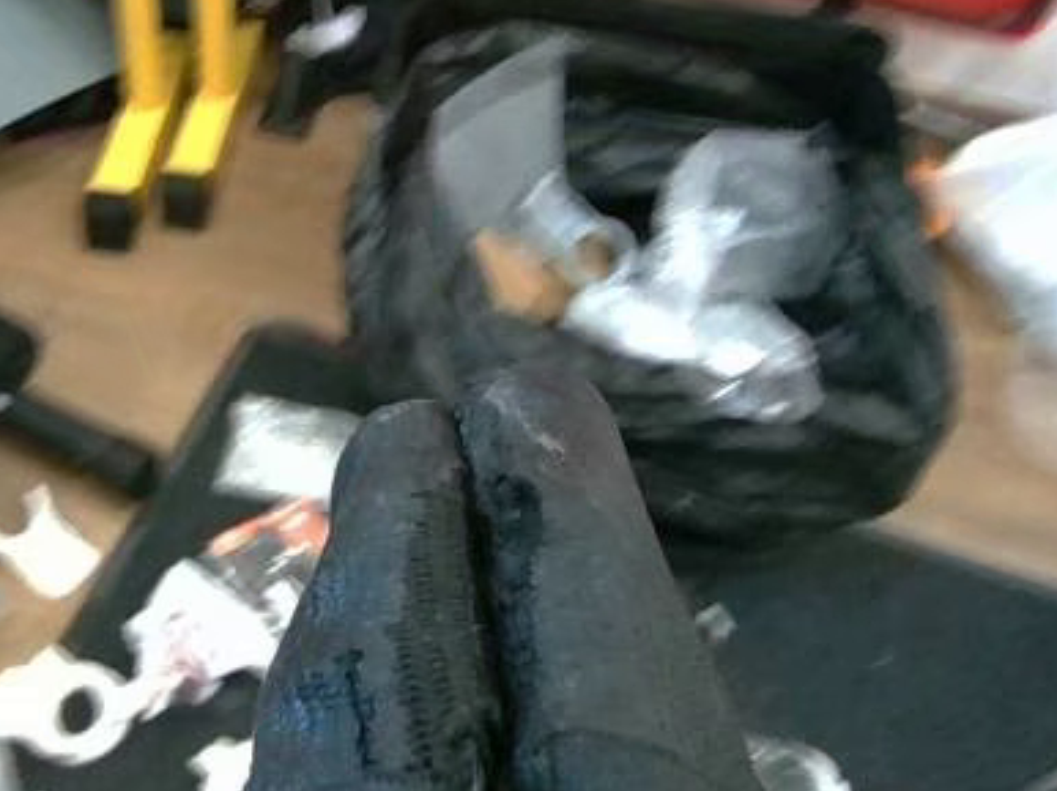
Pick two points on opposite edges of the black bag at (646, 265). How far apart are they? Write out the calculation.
Real size ≈ 46.2 cm
Edge pixels: (349, 225), (938, 306)
Size in the image = sqrt((938 - 349)^2 + (306 - 225)^2) = 595 px
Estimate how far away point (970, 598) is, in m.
0.929
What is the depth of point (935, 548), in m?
0.963
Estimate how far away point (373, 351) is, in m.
0.831
